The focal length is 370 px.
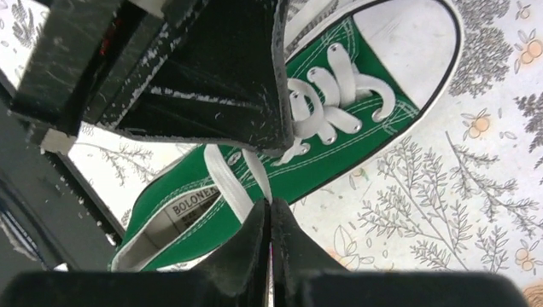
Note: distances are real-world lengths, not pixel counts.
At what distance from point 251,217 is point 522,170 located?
0.238 m

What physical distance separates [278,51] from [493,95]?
21.0cm

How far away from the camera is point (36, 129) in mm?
88

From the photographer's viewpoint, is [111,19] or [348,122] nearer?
[111,19]

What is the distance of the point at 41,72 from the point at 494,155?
280mm

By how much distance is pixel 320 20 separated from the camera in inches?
10.15

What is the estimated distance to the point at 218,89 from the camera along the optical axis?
0.125 m

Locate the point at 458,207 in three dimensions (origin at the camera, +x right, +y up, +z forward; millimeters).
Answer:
(139, -40, 272)

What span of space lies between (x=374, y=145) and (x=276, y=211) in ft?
0.449

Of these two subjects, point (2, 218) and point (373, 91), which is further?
point (2, 218)

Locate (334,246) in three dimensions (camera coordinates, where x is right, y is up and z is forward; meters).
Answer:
(0.049, -0.072, 0.285)

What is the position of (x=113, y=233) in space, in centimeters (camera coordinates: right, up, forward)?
(-12.7, -6.4, 29.7)

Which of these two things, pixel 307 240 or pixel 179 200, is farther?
pixel 179 200

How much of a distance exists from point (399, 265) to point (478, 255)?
59 mm

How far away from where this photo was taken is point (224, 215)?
22.9 cm

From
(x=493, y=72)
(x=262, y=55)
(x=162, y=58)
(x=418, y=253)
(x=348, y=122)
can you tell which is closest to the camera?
(x=162, y=58)

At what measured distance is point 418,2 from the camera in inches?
8.38

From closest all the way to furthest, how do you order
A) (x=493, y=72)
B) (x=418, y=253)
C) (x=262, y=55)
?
1. (x=262, y=55)
2. (x=493, y=72)
3. (x=418, y=253)

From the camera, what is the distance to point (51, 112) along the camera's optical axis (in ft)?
0.292

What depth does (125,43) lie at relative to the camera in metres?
0.091

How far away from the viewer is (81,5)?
0.236ft

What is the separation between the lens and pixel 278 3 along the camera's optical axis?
0.309ft

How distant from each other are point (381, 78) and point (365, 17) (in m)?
0.037
